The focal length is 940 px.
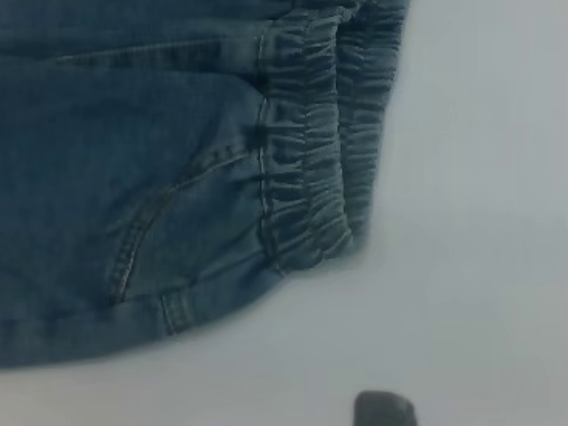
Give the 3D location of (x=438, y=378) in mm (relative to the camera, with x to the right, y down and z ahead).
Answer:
(72, 77, 437)

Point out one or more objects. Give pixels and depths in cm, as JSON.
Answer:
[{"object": "waistband", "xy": [319, 120], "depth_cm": 50.7}]

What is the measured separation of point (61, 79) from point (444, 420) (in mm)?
286

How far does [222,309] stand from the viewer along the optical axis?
1.520 feet

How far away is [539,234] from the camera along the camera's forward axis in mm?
468

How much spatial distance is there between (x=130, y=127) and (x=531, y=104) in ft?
0.720

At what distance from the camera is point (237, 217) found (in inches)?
19.14

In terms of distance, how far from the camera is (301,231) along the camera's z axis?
0.475 metres

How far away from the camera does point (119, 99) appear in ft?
1.741

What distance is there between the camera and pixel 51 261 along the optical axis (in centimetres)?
49.1

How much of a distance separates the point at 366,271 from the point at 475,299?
0.182 feet

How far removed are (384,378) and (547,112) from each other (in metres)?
0.173

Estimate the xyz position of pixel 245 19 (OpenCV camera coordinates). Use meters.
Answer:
(-0.022, -0.112, 0.544)

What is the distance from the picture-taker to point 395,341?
1.475ft

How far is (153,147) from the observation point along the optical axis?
516 mm
